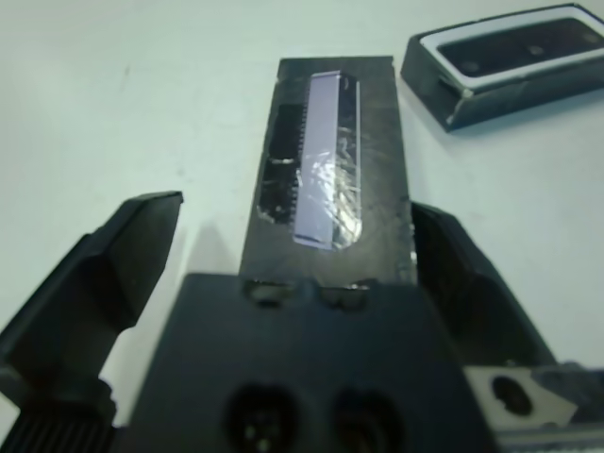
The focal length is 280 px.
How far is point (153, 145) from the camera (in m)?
0.153
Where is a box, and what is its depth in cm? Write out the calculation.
Position in the image: (355, 191)
Edge pixels: (259, 174), (405, 170)
Span in pixels = √((405 - 259)² + (174 - 170)²) = 146 px
Physical span ≈ 5.0 cm
Depth = focal length × physical span / span in pixels = 280 × 5.0 / 146 = 9.6 cm
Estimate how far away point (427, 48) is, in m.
0.130
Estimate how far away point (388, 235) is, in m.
0.084
